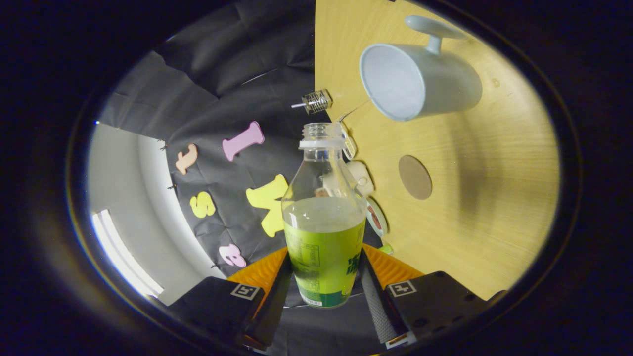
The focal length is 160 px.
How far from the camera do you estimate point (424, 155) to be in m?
0.231

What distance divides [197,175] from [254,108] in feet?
2.175

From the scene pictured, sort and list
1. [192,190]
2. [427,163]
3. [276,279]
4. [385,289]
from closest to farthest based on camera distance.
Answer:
1. [385,289]
2. [276,279]
3. [427,163]
4. [192,190]

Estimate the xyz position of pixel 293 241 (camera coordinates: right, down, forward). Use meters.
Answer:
(-0.019, 0.049, 0.104)

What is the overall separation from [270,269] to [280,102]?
35.30 inches

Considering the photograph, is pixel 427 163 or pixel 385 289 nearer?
pixel 385 289

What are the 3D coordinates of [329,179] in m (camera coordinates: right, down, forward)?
(0.005, -0.001, 0.102)

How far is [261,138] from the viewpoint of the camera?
2.632ft

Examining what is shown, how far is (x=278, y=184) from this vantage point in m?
0.849

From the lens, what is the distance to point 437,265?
0.855 feet

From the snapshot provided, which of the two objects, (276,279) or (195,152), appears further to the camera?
(195,152)

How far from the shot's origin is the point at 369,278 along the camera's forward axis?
8.6 centimetres

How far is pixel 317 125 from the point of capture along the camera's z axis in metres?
0.102

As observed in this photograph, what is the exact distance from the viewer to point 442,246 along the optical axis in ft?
0.774

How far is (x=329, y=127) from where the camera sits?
103 mm

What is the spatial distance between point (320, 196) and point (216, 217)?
1.134 meters

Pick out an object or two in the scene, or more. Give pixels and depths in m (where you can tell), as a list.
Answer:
- round brown coaster [415,177]: 0.290 m
- table [494,198]
- pale mug [420,81]
- juice bottle [324,232]: 0.094 m

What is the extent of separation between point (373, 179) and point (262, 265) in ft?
1.760
